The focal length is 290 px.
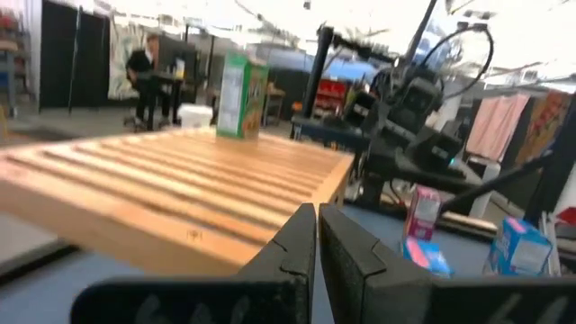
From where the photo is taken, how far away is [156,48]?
3.95 m

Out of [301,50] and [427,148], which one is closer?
[427,148]

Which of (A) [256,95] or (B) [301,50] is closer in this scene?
(A) [256,95]

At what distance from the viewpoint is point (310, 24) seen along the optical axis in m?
4.99

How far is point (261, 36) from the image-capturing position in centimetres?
515.1

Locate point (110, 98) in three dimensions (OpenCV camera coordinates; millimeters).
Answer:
(-3021, -1110, 4843)

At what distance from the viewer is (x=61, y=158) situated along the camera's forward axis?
23.8 cm

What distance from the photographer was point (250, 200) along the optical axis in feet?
0.74

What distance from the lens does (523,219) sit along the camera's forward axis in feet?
2.13

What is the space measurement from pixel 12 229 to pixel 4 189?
0.28 m

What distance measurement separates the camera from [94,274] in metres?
0.35

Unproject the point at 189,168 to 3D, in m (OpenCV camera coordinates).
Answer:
(-0.095, 0.004, 0.274)

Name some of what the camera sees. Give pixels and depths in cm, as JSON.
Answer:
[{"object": "person", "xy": [144, 62], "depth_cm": 396.7}]

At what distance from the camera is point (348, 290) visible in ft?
0.22

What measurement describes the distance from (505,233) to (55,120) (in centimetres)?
513.8

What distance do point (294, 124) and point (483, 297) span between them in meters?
1.21

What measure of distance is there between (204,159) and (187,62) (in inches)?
174.44

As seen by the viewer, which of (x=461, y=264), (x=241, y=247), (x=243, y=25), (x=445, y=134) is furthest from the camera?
(x=243, y=25)
